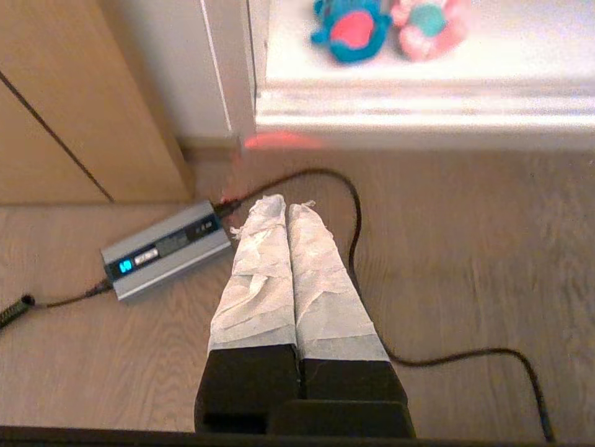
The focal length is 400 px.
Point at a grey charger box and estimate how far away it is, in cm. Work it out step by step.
Pixel: (150, 256)
Opposite edges: (108, 278), (220, 222)
Size in pixels = √((220 - 108)² + (278 - 222)²) = 125 px
Physical size ≈ 22.6 cm
Distance from the camera = focal length · physical size / size in pixels = 400 · 22.6 / 125 = 72.3 cm
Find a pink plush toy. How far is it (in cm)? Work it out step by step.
Pixel: (431, 20)
Opposite edges: (400, 30), (467, 30)
Size in pixels = 467 - 400 = 67 px
Physical size ≈ 11.6 cm
Distance from the camera = focal length · physical size / size in pixels = 400 · 11.6 / 67 = 69.3 cm
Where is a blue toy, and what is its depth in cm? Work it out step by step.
Pixel: (354, 22)
Opposite edges: (315, 31), (387, 31)
Size in pixels = 387 - 315 = 72 px
Physical size ≈ 13.6 cm
Distance from the camera = focal length · physical size / size in pixels = 400 · 13.6 / 72 = 75.6 cm
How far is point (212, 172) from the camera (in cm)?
85.3
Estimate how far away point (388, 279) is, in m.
0.730
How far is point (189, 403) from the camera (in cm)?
69.0
